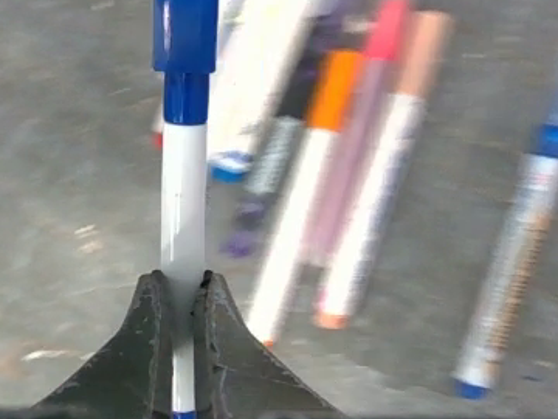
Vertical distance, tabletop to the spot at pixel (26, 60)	0.0 centimeters
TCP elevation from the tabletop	12.6 centimeters
